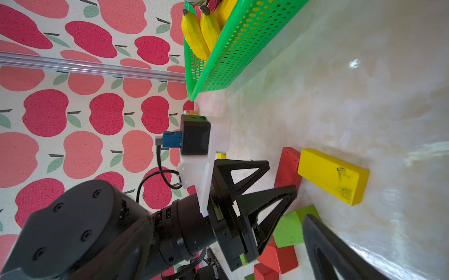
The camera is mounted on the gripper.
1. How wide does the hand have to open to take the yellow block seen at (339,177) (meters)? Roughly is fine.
0.03
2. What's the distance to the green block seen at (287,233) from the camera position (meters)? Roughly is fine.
0.19
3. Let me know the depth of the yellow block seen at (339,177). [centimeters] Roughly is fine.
15
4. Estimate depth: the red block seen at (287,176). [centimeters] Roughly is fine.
21
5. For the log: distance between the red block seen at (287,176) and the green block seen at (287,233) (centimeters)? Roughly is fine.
6
